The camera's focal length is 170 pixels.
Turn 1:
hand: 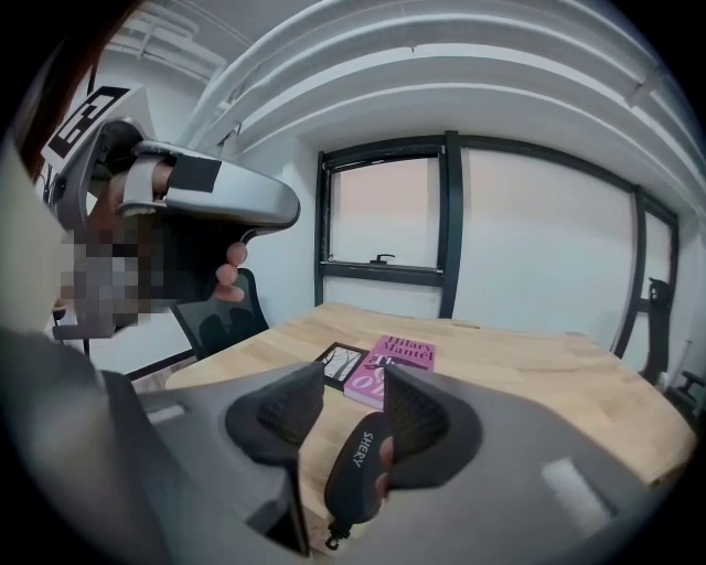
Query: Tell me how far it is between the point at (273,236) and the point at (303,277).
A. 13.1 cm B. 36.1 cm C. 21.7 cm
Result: B
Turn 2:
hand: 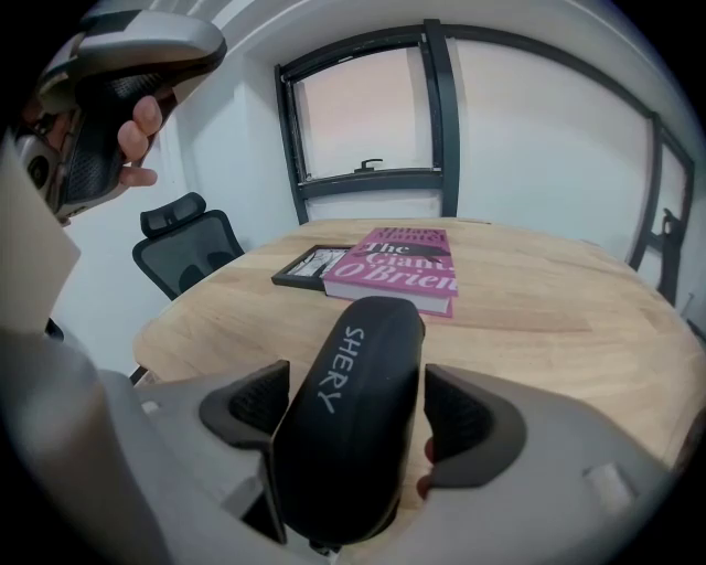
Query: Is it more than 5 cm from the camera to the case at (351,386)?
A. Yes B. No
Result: A
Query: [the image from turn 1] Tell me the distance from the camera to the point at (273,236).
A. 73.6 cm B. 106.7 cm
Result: B
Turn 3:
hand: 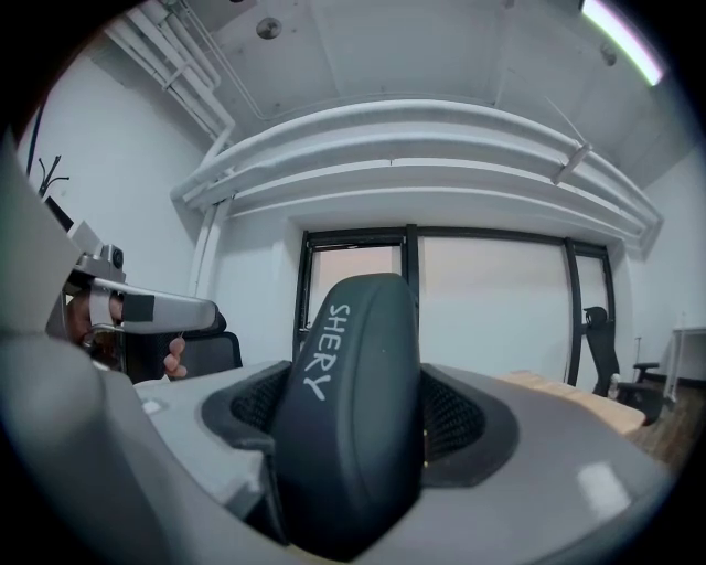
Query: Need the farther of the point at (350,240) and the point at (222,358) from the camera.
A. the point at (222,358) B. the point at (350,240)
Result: B
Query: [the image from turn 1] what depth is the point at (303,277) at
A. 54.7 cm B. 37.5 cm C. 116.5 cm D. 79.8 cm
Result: C
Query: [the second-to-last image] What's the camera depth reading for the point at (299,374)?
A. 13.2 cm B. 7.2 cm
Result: A
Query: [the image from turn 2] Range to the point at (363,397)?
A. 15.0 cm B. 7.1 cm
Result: B
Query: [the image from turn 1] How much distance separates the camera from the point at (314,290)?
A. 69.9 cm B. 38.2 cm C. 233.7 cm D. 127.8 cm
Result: D
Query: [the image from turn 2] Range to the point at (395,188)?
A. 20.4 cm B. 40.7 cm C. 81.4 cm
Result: C
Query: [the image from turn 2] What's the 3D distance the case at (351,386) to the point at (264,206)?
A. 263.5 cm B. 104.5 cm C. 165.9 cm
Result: B
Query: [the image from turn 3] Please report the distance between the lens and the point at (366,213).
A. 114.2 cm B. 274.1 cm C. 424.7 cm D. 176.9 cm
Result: A
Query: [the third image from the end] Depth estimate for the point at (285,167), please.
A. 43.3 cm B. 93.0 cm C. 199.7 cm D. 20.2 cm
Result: B
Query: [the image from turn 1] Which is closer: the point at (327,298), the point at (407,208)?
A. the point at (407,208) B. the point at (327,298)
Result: A
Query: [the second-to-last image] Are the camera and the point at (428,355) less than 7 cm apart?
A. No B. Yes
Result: A
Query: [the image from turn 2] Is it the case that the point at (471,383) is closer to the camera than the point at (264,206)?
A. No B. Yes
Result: B
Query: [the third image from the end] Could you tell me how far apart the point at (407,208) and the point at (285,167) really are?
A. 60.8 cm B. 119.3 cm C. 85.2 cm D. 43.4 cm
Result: C
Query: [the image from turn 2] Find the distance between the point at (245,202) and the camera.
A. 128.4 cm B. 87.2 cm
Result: B
